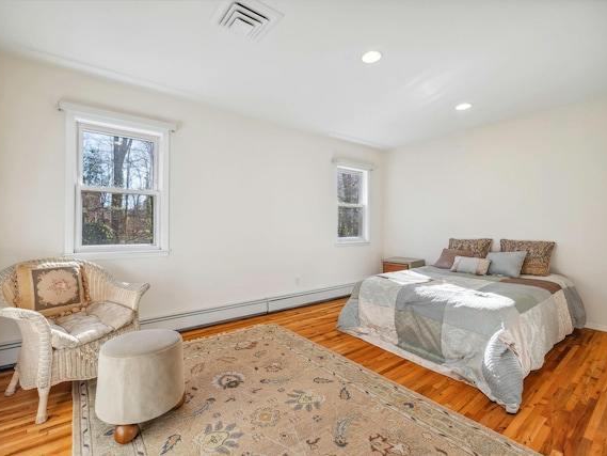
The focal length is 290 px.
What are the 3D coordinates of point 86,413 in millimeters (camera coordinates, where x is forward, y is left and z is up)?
(1728, 1324, -1132)

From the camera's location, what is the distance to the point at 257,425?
5.43ft

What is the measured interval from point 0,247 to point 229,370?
2074mm

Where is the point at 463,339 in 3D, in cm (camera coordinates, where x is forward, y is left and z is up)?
(222, -120, -83)

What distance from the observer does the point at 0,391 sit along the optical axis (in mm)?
1949

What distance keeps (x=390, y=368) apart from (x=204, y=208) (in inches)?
96.3

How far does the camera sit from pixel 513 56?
240 centimetres

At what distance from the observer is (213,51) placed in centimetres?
229

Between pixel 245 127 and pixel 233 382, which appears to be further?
pixel 245 127

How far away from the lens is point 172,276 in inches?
119

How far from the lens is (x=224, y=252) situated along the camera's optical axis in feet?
11.2

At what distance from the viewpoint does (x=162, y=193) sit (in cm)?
298

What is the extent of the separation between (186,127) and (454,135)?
3.75 m

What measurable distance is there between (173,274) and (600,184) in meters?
4.68

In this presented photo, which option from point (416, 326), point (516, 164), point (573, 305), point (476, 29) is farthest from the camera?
point (516, 164)

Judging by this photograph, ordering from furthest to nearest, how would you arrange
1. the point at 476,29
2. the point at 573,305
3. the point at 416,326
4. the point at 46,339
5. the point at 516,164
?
the point at 516,164, the point at 573,305, the point at 416,326, the point at 476,29, the point at 46,339

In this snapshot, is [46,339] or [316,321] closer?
[46,339]

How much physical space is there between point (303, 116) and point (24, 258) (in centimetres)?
314

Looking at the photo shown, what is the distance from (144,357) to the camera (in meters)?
1.53

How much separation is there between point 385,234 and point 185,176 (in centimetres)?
359

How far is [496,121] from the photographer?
3.89 m

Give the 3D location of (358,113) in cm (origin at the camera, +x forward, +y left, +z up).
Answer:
(358, -67, 140)

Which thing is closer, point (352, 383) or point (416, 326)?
point (352, 383)
